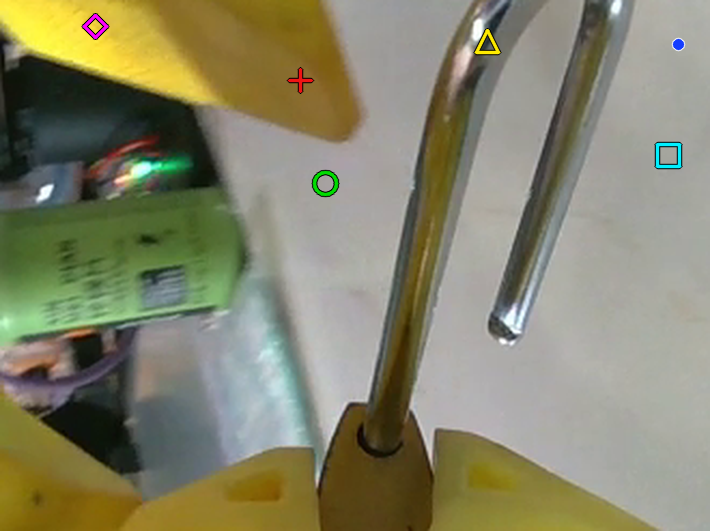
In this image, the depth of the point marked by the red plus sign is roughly 6.5 centimetres.
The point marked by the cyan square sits 9.8 centimetres from the camera.
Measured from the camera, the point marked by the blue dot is 9.3 centimetres away.
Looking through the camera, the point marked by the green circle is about 21.7 centimetres away.
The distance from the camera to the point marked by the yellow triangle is 6.5 centimetres.
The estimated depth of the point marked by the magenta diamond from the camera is 8.0 centimetres.
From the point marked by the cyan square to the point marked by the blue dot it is 1.3 centimetres.
